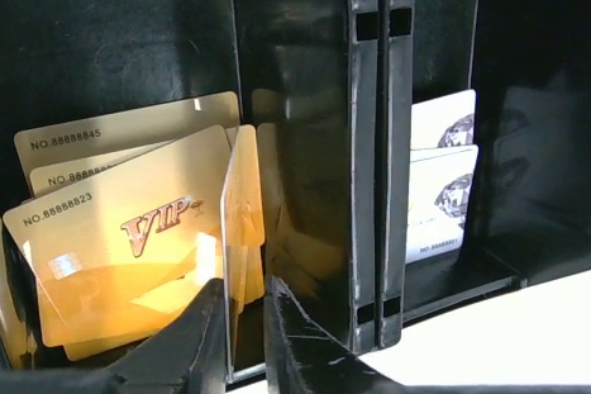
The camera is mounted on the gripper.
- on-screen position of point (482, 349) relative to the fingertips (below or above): below
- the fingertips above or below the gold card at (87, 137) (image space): below
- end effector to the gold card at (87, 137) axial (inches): 2
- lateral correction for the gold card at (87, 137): left
